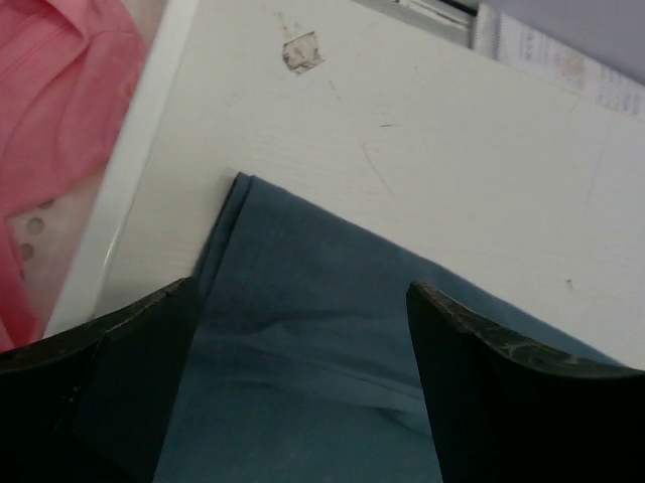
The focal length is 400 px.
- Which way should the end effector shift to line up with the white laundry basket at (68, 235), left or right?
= left
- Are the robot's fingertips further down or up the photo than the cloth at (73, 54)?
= down
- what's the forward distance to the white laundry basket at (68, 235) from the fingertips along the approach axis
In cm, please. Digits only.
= 3.6
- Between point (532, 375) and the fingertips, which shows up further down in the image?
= point (532, 375)
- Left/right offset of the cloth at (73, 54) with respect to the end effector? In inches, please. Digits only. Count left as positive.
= 4.1
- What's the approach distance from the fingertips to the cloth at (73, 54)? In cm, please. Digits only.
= 9.7
